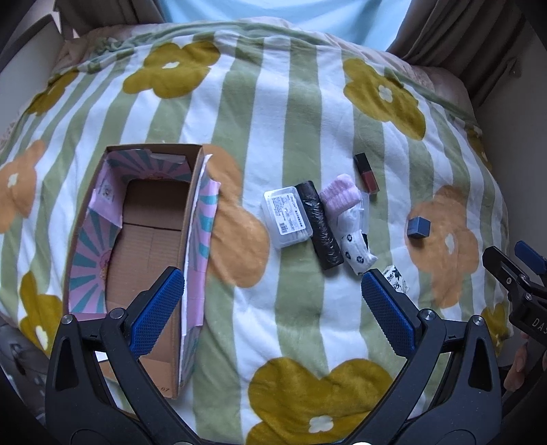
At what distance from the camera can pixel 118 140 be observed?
33.4 centimetres

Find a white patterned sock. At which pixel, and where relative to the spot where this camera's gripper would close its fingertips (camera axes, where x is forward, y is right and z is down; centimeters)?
(357,252), offset (17.8, 13.2, 3.2)

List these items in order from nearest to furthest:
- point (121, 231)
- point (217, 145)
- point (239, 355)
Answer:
point (239, 355)
point (121, 231)
point (217, 145)

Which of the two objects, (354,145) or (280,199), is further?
(354,145)

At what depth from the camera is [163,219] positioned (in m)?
0.31

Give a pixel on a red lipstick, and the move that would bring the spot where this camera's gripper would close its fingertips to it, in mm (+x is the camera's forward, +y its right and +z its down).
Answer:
[366,173], offset (241, 177, -104)

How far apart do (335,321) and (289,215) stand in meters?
0.19

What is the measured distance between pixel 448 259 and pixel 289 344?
389 mm

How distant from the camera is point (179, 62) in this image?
416 mm

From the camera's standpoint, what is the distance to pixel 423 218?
0.35 m

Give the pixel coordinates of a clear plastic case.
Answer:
[287,217]

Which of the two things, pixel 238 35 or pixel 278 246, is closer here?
pixel 278 246

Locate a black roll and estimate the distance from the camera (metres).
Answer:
[320, 224], 0.333 metres

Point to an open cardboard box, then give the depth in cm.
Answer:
[150, 236], 30.0 cm

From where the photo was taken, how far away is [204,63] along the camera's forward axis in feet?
1.38

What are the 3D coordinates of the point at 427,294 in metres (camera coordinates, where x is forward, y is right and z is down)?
(0.316, 0.310, 0.172)

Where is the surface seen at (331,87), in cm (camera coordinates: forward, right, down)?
(42.9, 13.7, -29.2)

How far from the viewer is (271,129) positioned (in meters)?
0.39

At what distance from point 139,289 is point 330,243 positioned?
0.31 meters

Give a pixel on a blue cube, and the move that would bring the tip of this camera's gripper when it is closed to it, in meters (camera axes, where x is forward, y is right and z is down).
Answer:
[417,227], offset (0.216, 0.285, 0.000)

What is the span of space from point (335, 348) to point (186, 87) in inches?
22.55

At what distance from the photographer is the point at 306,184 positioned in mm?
349

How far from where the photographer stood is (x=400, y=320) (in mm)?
65
